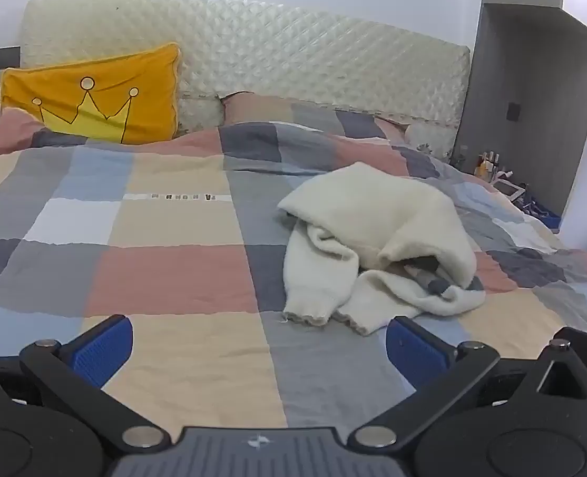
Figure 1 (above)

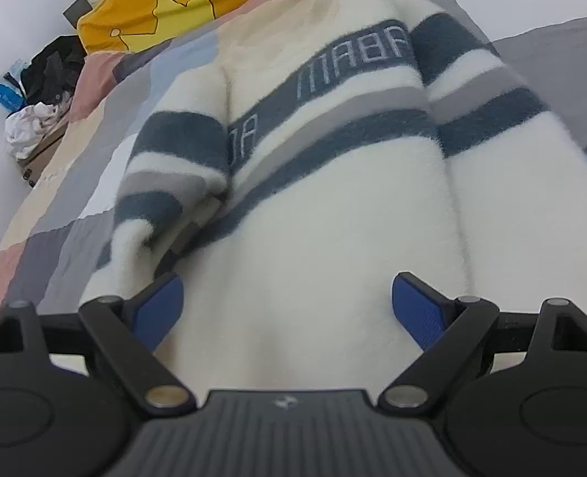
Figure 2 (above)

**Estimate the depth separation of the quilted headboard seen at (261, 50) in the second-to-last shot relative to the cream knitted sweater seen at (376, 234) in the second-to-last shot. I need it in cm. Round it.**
62

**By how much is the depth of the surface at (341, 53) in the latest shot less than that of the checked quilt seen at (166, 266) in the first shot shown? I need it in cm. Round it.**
27

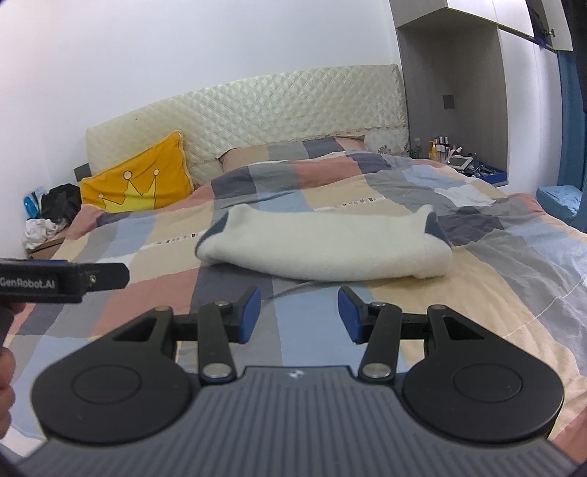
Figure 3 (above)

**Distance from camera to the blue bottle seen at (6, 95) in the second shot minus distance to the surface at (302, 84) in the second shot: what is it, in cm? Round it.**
86

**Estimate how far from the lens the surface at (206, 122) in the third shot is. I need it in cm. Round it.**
121

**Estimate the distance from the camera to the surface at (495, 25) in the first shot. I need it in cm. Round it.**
140

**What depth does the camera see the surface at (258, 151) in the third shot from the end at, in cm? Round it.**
109

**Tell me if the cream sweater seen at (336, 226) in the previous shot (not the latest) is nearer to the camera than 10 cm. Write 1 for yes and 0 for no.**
0

